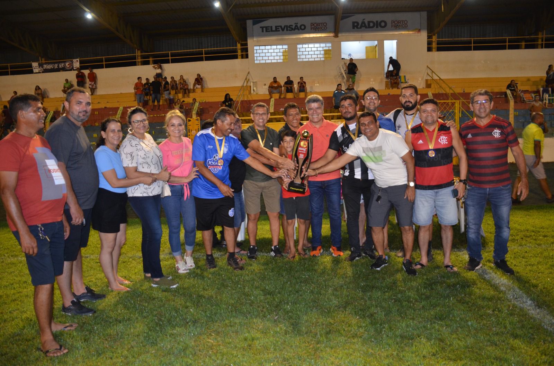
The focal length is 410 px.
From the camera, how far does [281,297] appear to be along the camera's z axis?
4266 millimetres

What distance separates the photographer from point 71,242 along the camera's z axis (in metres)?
3.97

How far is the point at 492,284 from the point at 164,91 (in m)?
20.6

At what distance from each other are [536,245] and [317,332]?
400 cm

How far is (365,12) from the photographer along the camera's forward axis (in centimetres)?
2300

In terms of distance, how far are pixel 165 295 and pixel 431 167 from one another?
3383 mm

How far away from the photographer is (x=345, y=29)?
23.1 m

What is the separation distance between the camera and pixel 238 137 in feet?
19.5

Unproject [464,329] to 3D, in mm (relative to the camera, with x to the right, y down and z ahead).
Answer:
(1589, 1239, 3455)

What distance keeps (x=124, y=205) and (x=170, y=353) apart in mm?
1966

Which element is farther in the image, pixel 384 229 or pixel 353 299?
pixel 384 229

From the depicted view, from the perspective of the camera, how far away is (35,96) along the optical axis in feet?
10.9

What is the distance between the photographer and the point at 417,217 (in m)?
5.03

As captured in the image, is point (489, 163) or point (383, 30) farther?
point (383, 30)

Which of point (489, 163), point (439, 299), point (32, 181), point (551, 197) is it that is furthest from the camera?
point (551, 197)

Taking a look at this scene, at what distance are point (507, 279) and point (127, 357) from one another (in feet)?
13.2

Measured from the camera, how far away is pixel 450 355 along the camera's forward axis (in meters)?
3.07

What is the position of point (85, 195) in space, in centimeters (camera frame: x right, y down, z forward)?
(-193, 13, 411)

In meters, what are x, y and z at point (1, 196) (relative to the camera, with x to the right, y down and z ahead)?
(-2.07, 0.10, 3.07)

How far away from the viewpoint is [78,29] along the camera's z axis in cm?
2511

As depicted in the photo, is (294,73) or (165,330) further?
(294,73)

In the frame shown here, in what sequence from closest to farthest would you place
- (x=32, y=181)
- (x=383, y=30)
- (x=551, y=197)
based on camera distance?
(x=32, y=181)
(x=551, y=197)
(x=383, y=30)

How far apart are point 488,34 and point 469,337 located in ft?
92.2
